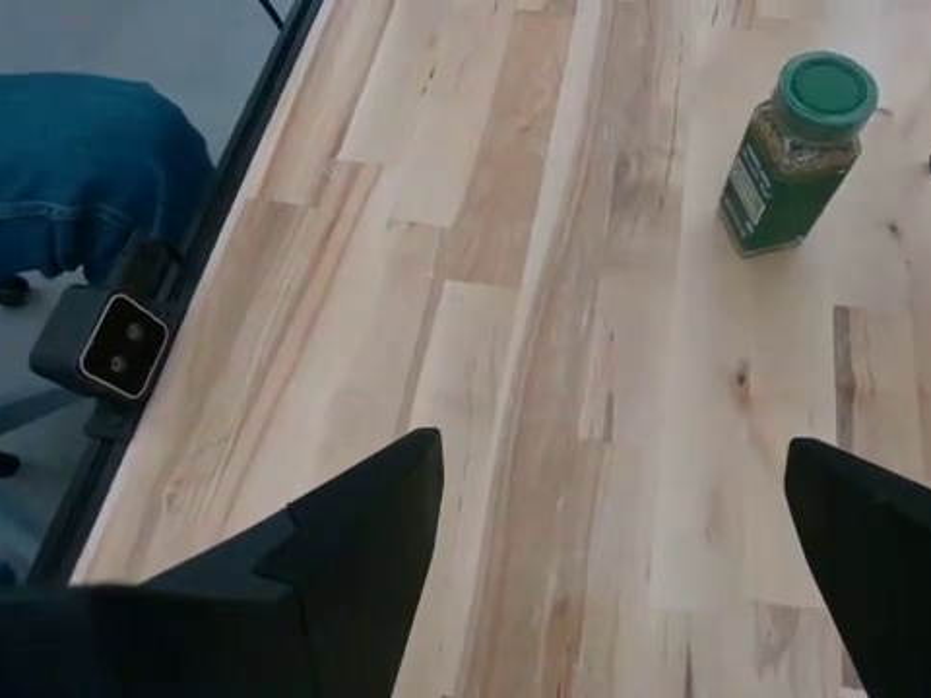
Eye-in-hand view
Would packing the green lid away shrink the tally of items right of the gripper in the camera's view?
yes
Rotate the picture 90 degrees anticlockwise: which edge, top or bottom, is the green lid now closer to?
top
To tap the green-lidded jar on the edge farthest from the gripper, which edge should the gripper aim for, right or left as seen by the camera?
right
